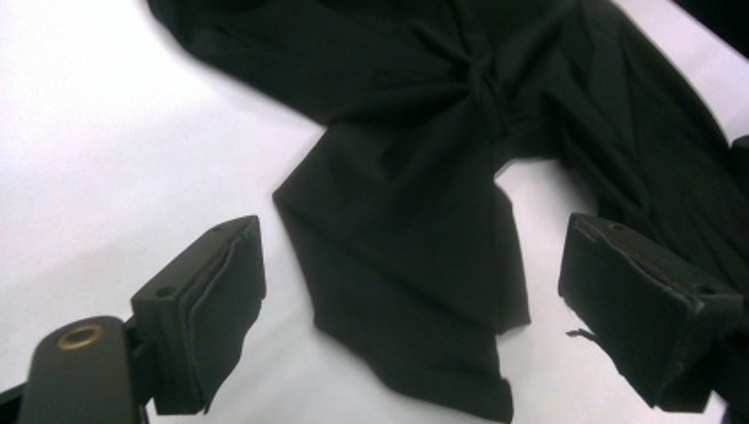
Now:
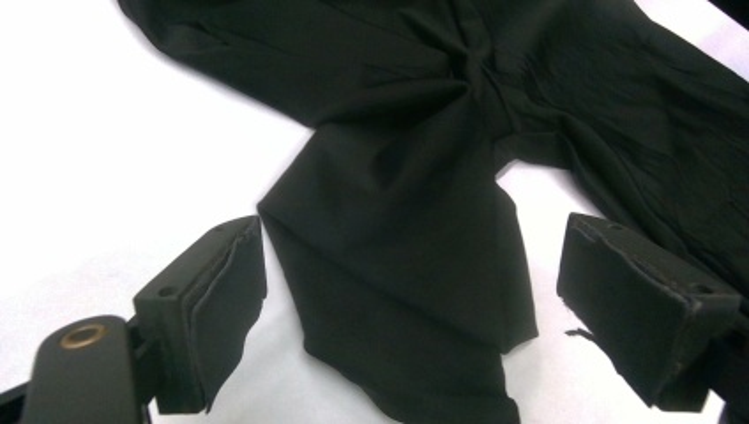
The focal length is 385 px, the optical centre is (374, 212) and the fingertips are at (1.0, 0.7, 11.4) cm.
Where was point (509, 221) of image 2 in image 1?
[506, 218]
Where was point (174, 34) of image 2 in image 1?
[199, 36]
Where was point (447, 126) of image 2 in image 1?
[450, 127]
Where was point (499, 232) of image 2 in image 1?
[496, 227]
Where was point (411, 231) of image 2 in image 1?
[415, 222]
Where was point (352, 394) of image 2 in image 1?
[357, 367]
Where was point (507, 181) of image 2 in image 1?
[505, 180]
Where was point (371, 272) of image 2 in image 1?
[378, 258]
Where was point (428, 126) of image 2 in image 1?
[432, 127]
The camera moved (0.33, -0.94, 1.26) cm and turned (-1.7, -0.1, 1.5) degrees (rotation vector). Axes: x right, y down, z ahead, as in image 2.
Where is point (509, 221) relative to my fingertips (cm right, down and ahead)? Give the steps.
In image 1: (506, 218)
Lens distortion: small
With the camera's turn undone = (506, 218) rotated by (1.7, 0.1, -1.5) degrees = (507, 203)
Disparity in y = 203 − 221 = -18 px
Pixels from centre = 203 − 212 = -9 px
Depth = (focal length × move down − pixels from centre × move ahead) / disparity = (385 × (-0.94) − (-9) × 1.26) / (-18) = (-361.9 − (-11.34)) / (-18) = -350.56 / (-18) = 19.5 cm
Right of the camera = (x − centre x) × depth / focal length = (509 − 374) × 19.5 / 385 = 6.8 cm
Down from the camera = (y − centre y) × depth / focal length = (221 − 212) × 19.5 / 385 = 0.5 cm
From the fingertips = (right, down, depth) − fingertips = (6.8, 0.5, 19.5) − (1.0, 0.7, 11.4) = (5.8, -0.2, 8.1) cm
Between the fingers? no
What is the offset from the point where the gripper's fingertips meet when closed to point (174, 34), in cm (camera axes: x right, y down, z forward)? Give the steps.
In image 1: (199, 36)
Lens distortion: small
With the camera's turn undone = (199, 36) rotated by (1.7, 0.1, -1.5) degrees = (193, 27)
Disparity in x = 193 − 174 = 19 px
Pixels from centre = 193 − 374 = -181 px
Depth = (focal length × move right − pixels from centre × move ahead) / disparity = (385 × 0.33 − (-181) × 1.26) / 19 = (127.05 − (-228.06)) / 19 = 355.11 / 19 = 18.7 cm
Right of the camera ≈ -9.9 cm
Down from the camera ≈ -8.7 cm
From the fingertips = (right, down, depth) − fingertips = (-9.9, -8.7, 18.7) − (1.0, 0.7, 11.4) = (-10.9, -9.4, 7.3) cm
Between the fingers? no
